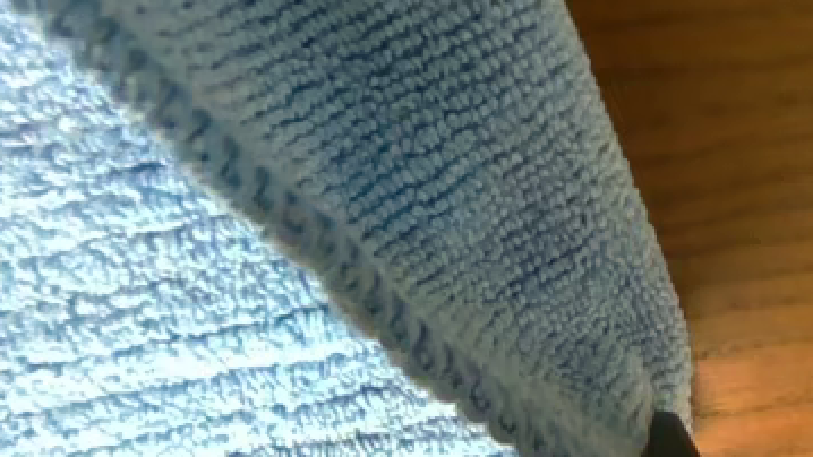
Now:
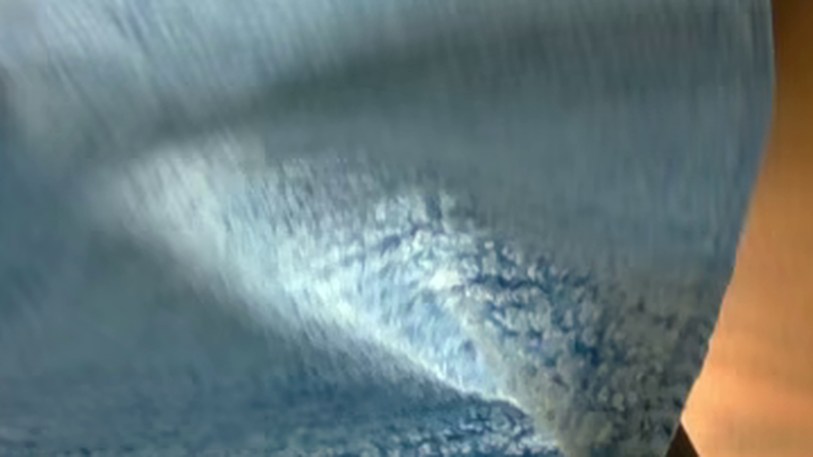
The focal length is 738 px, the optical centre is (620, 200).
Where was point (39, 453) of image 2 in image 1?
out of view
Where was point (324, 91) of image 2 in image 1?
out of view
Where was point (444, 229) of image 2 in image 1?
out of view
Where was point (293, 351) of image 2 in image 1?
out of view
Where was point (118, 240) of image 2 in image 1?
out of view
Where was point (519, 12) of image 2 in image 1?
out of view
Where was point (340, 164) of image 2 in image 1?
out of view
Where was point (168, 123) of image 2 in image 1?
out of view
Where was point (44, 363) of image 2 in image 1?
out of view
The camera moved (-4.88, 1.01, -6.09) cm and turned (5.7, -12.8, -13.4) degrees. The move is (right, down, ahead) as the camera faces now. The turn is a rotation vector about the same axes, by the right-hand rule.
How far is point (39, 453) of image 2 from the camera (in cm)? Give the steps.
Match in image 1: out of view, so can't triangulate
Estimated depth ~ 17.3 cm
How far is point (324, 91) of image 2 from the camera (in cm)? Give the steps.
Match in image 1: out of view, so can't triangulate
Estimated depth ~ 17.0 cm
